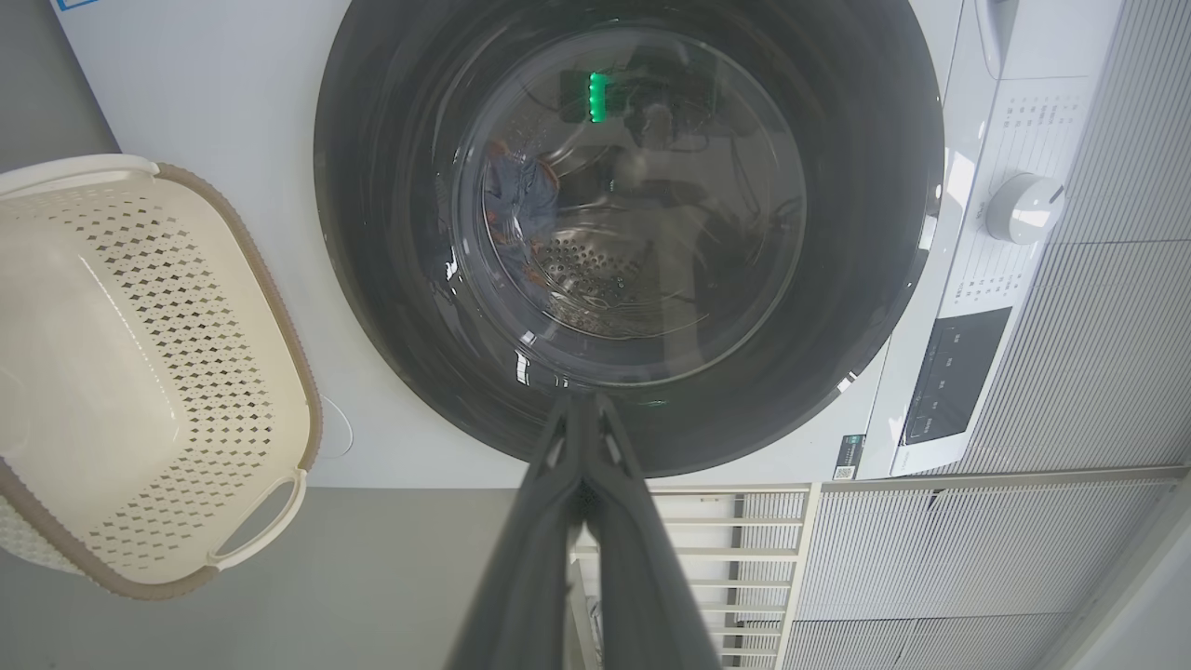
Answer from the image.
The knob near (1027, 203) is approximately 6 centimeters in width.
